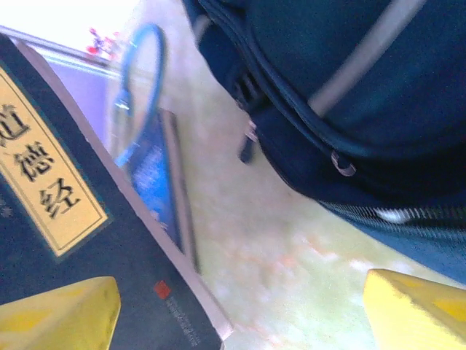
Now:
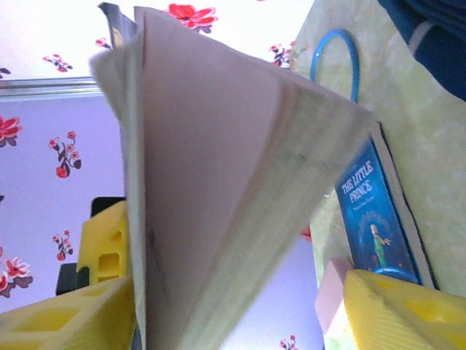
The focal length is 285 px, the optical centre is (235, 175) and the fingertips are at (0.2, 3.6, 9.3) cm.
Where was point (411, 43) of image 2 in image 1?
[195, 33]
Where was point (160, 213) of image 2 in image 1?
out of view
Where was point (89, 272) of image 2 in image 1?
out of view
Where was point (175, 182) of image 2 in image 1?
out of view
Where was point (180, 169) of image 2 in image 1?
out of view
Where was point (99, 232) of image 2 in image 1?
out of view
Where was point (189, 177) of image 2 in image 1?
out of view
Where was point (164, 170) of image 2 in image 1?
out of view
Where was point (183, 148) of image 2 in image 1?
out of view
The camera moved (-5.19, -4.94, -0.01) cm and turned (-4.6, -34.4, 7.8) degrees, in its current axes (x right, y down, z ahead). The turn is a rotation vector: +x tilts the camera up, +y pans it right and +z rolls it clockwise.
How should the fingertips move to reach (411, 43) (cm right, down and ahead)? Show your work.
In image 1: (195, 33)
Lens distortion: small
With the camera's turn undone = (195, 33) rotated by (4.6, 34.4, -7.8) degrees = (353, -16)
Parallax in y = -16 - 43 = -59 px
Pixels from centre = -16 - 175 = -191 px
Depth = (focal length * move down - pixels from centre * move ahead) / parallax = (285 * (-4.94) - (-191) * (-0.01)) / (-59) = (-1407.9 - 1.91) / (-59) = -1409.81 / (-59) = 23.9 cm
Right of the camera ≈ 15.0 cm
Down from the camera ≈ -11.3 cm
From the fingertips = (right, down, depth) - fingertips = (15.0, -11.3, 23.9) - (0.2, 3.6, 9.3) = (14.8, -14.9, 14.6) cm
Would closing now pinch that exact spot? no
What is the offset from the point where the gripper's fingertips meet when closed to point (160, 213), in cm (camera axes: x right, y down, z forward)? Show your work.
In image 1: out of view, so can't triangulate
Depth ≈ 8.4 cm
Right of the camera = (x - centre x) * depth / focal length = (160 - 235) * 8.4 / 285 = -2.2 cm
Down from the camera = (y - centre y) * depth / focal length = (213 - 175) * 8.4 / 285 = 1.1 cm
From the fingertips = (right, down, depth) - fingertips = (-2.2, 1.1, 8.4) - (0.2, 3.6, 9.3) = (-2.4, -2.5, -0.9) cm
Would closing now pinch that exact spot? no
